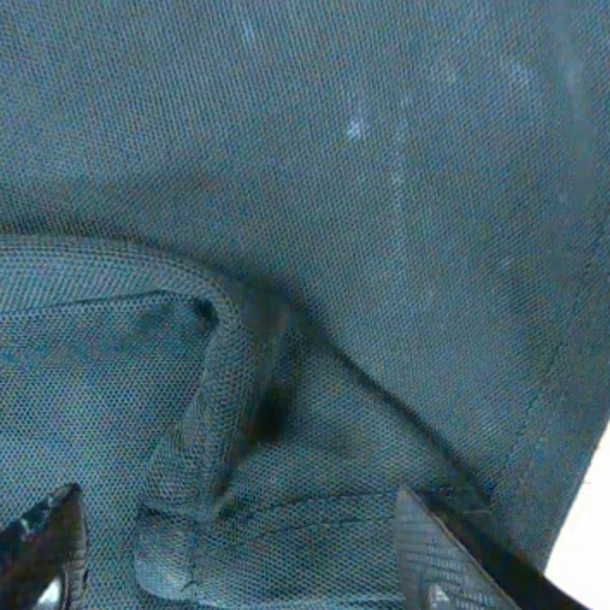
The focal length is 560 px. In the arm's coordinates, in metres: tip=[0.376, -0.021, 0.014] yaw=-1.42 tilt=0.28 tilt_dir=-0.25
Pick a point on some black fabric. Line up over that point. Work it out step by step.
Black fabric: at (212, 257)
Where the gripper would land: (243, 459)
Offset right in the image ≈ -0.006 m
Offset up in the image ≈ 0.041 m
Image right, in the arm's axes = (cos(yaw), sin(yaw)) = (cos(-1.42), sin(-1.42)) = (0.150, -0.989)
Image up, in the arm's axes = (-sin(yaw), cos(yaw)) = (0.989, 0.150)
Move = offset right · image right + offset up · image up = -0.006 · (0.150, -0.989) + 0.041 · (0.989, 0.150) = (0.040, 0.012) m
Target = tip + move = (0.376, -0.021) + (0.040, 0.012) = (0.416, -0.009) m
Distance to move = √(0.040² + 0.012²) = 0.042 m
Lined up to begin with (within 0.02 m)? 0.042 ≥ 0.02, so no
